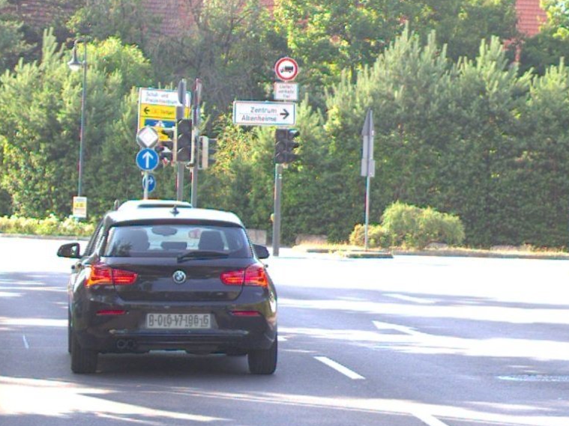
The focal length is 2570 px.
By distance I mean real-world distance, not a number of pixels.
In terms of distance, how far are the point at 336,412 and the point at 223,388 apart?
190cm

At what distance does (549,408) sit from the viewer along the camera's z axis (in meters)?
19.2

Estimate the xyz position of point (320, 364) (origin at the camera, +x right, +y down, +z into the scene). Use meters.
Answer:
(0.34, 1.40, 23.98)

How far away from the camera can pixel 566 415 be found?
18.6 meters

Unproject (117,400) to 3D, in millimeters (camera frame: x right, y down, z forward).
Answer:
(-1247, 1400, 19200)

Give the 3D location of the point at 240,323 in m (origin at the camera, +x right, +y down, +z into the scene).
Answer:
(-0.36, 0.89, 20.87)

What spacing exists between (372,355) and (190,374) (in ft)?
11.9

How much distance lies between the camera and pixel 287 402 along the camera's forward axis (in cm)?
1939

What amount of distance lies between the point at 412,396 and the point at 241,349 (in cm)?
175

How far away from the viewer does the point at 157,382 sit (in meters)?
21.1

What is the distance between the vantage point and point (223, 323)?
69.4ft

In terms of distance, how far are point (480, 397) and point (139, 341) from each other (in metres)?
2.95

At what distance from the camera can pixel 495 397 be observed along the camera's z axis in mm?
19961

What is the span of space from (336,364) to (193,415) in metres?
6.12

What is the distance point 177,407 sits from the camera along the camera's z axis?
1873cm

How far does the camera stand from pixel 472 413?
736 inches

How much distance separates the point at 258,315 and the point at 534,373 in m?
3.31

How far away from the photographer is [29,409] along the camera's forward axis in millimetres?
18318
